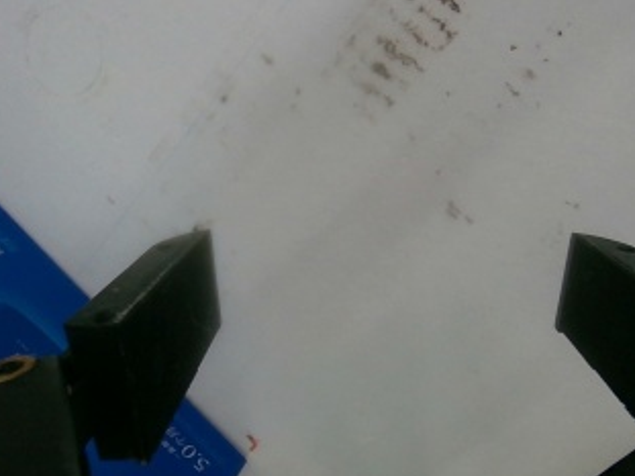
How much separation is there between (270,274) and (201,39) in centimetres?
13.4

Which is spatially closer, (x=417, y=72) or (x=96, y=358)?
(x=96, y=358)

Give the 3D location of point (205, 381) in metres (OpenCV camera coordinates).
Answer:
(-0.069, 0.089, 0.279)

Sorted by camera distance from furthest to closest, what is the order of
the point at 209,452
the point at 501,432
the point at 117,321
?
1. the point at 209,452
2. the point at 501,432
3. the point at 117,321

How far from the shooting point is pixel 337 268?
247mm

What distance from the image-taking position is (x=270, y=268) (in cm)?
25.6

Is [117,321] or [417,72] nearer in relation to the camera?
[117,321]

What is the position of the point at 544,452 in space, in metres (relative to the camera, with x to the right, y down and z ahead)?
(0.127, 0.121, 0.239)

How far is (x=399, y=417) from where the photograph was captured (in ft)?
0.835

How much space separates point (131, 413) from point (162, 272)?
2.4 centimetres

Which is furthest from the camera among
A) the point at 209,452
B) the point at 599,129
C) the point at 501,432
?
the point at 209,452

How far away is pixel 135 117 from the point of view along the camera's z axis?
0.260 m

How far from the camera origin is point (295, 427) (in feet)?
0.888

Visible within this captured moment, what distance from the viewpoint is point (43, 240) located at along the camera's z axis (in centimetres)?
28.8

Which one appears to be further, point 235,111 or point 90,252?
point 90,252

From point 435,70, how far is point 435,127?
2.8cm

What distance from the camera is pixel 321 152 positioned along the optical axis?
9.39 inches

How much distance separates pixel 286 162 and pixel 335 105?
40 mm

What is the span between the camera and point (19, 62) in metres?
0.271

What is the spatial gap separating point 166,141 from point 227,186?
0.044m

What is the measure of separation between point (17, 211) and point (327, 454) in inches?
9.67

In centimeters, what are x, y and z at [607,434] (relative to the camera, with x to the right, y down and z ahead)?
(15.8, 10.7, 22.9)

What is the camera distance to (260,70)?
0.784 ft
